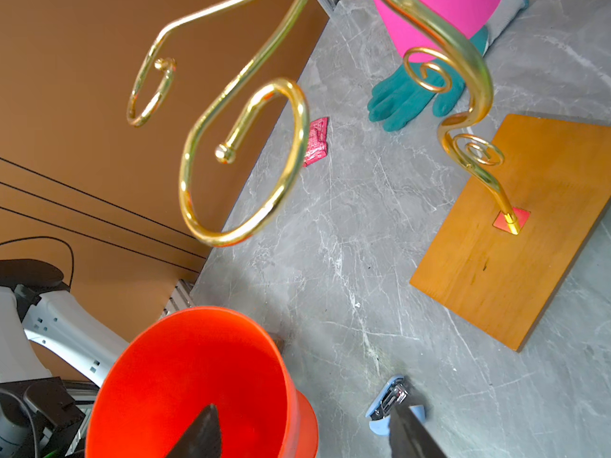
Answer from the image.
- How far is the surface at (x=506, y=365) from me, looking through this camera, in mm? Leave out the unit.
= 301
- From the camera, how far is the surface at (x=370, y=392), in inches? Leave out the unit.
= 14.7
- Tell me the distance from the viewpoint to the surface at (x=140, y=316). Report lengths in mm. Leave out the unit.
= 744
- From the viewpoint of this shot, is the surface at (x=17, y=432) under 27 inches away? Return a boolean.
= True
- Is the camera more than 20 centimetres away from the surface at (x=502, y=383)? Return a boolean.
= True
